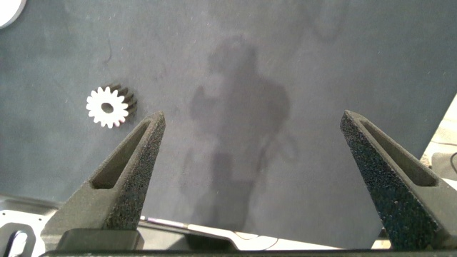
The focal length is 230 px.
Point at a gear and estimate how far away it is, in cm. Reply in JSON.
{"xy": [111, 103], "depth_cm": 27.8}
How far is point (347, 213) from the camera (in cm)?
36.9
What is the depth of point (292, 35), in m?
0.28
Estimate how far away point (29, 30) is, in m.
0.28
